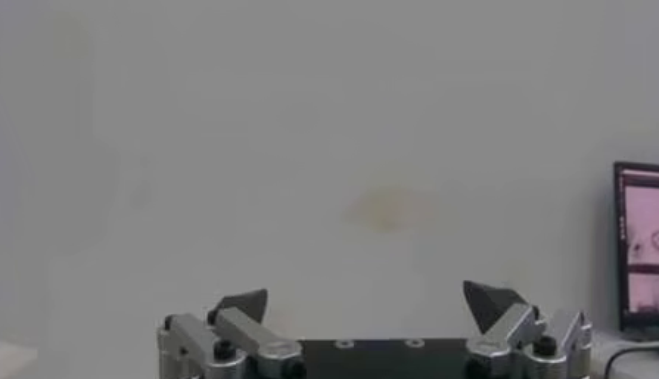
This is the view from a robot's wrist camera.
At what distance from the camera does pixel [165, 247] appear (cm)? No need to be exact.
68 cm
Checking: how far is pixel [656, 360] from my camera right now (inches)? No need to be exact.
22 in
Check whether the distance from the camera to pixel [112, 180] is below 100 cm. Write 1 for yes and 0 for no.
1
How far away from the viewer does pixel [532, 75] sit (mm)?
733 mm
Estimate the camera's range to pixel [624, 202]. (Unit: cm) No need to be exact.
71 cm
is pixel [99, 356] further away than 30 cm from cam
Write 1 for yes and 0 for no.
1
